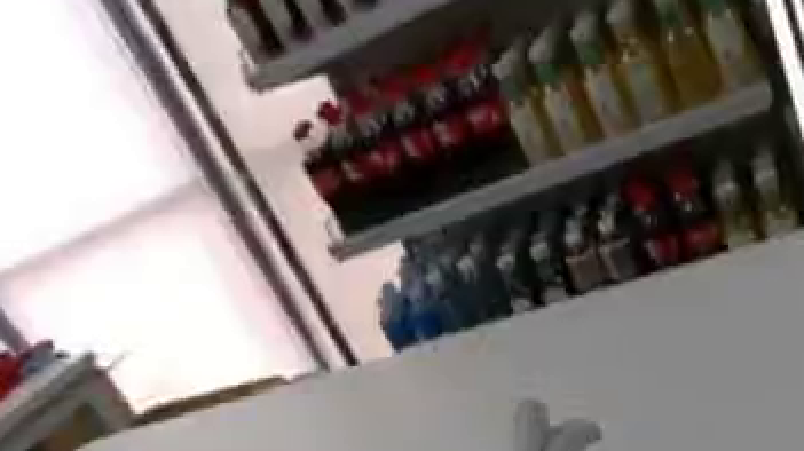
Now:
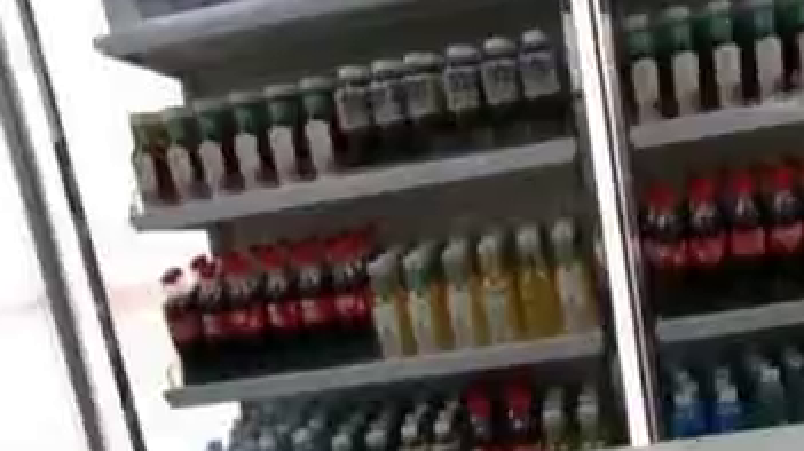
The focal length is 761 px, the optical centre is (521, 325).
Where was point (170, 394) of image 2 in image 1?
[334, 248]
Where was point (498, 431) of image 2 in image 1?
[668, 218]
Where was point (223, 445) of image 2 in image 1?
[396, 286]
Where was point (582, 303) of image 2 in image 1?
[741, 52]
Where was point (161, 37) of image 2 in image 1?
out of view
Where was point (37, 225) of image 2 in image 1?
[167, 102]
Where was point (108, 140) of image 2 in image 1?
[206, 3]
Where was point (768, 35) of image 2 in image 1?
out of view
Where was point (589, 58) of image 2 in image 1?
out of view
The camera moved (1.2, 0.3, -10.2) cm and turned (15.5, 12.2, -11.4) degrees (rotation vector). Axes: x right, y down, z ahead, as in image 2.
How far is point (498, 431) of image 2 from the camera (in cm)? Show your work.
In image 1: (668, 218)
Lens distortion: small
Without the rotation = (668, 218) rotated by (-15.5, -12.2, 11.4) degrees = (502, 439)
Shift in y = 439 - 431 = 8 px, too small to triangulate
Estimated depth: about 146.1 cm
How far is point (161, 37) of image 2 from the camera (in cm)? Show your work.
In image 1: out of view, so can't triangulate
Estimated depth: about 144.6 cm
